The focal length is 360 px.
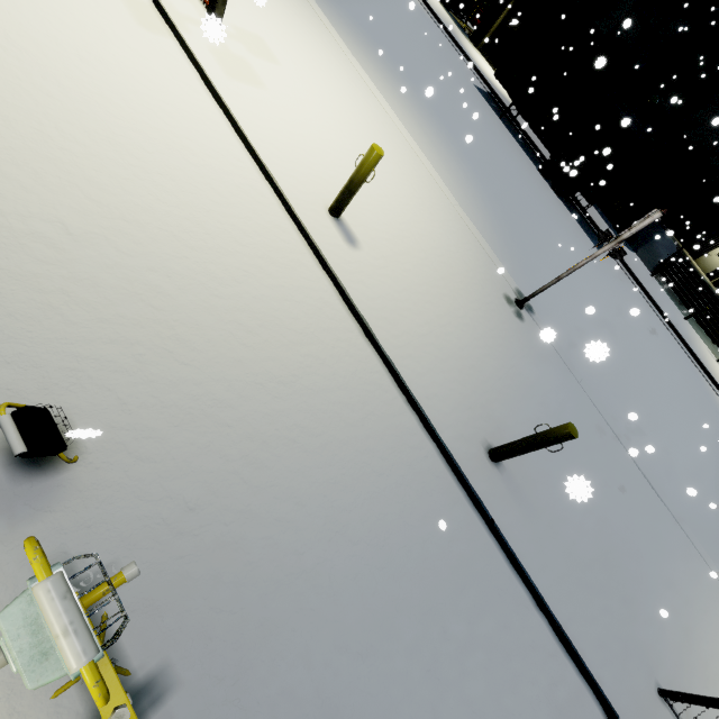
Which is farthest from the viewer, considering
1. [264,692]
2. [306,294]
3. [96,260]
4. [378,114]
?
[378,114]

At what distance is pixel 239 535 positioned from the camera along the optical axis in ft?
9.59

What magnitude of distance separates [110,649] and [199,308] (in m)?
2.73

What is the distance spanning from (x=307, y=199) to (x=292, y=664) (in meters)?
5.37

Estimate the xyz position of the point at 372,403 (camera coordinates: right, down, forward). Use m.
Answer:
(0.16, 0.54, 4.41)

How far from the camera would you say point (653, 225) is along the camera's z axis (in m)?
26.2

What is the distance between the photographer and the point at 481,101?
59.8 ft

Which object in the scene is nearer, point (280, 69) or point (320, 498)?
point (320, 498)

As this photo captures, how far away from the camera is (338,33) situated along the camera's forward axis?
10.5 metres

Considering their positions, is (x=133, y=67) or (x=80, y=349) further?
(x=133, y=67)

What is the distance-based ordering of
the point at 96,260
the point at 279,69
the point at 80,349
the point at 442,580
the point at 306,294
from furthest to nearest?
the point at 279,69 > the point at 306,294 > the point at 442,580 > the point at 96,260 > the point at 80,349

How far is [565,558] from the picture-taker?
194 inches

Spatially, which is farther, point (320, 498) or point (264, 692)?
point (320, 498)

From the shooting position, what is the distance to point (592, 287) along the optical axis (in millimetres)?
13805

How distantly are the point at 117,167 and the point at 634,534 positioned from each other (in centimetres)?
939

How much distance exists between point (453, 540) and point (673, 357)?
59.2 ft

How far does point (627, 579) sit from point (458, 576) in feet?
11.7

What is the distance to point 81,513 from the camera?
2436mm

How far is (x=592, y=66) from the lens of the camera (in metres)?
21.3

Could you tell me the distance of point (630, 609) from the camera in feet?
17.3

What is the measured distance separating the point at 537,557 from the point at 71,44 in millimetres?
8546

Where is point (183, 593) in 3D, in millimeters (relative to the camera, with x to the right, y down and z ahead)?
(-1247, 1661, 2549)

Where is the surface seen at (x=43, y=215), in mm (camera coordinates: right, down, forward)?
(-2813, -1284, 3197)
